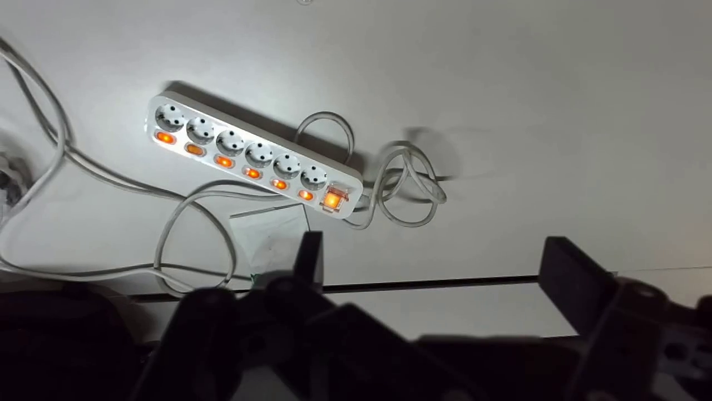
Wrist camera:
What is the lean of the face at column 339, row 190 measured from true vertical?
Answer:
approximately 76°
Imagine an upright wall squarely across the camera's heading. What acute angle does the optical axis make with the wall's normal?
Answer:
approximately 61°
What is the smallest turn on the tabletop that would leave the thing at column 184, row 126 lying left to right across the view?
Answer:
approximately 25°
